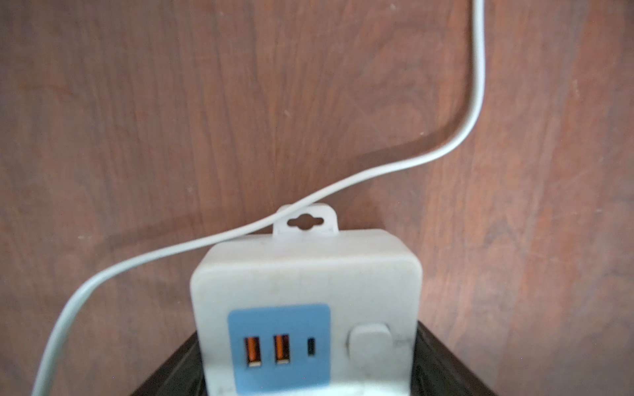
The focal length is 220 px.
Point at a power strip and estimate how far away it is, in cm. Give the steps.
Location: (304, 301)
Edge pixels: (192, 300), (418, 299)
Span in the image = sqrt((418 - 192)**2 + (300 - 299)**2) = 226 px
True span ~ 6.9 cm
Distance from the camera = focal length * true span / span in the image = 220 * 6.9 / 226 = 6.7 cm
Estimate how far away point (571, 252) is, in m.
0.110
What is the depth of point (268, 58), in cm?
8.1
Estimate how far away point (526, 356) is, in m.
0.125
